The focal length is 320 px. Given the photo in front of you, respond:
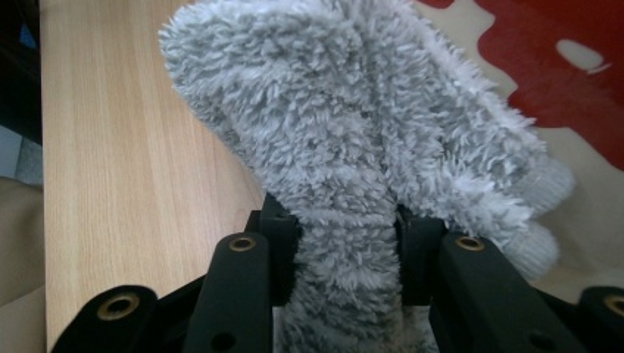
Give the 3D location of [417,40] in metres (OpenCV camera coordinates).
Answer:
(0.026, -0.033, 0.078)

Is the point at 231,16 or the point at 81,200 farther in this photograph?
the point at 81,200

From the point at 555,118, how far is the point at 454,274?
0.11 meters

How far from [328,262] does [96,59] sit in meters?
0.23

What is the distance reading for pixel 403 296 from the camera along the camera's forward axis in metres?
0.08

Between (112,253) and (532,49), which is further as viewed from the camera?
(112,253)

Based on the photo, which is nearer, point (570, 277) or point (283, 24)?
point (283, 24)

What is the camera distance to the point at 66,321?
17.2 cm

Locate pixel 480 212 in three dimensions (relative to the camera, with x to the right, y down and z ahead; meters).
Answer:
(0.041, 0.009, 0.077)

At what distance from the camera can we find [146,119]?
19.4 cm

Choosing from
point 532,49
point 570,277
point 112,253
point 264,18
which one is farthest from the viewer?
point 112,253

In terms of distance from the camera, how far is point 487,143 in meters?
0.08

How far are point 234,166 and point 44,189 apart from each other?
133 millimetres

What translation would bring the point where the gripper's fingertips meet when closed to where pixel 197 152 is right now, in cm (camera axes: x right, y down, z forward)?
(-7.2, -2.0, 6.6)

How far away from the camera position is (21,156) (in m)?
1.13

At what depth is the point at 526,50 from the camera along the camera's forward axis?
0.14 metres

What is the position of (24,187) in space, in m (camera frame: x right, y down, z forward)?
(-0.196, 0.008, 0.216)

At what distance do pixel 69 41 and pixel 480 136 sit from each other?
0.926 feet

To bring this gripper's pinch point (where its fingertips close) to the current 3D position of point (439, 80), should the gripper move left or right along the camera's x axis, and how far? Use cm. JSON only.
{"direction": "right", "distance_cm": 2.3}

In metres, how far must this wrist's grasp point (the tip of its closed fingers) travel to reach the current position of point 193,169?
0.10

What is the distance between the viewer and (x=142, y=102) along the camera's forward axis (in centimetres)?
19.9

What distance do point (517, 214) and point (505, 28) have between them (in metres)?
0.12

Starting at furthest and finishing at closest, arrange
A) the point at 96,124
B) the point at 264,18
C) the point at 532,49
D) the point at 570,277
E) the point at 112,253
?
the point at 96,124 → the point at 112,253 → the point at 532,49 → the point at 570,277 → the point at 264,18

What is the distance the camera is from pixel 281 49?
0.244ft

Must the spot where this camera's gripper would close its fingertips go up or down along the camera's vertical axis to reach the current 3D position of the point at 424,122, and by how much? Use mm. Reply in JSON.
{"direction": "up", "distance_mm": 20}

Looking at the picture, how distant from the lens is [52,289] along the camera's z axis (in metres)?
0.18

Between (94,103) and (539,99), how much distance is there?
0.25 meters
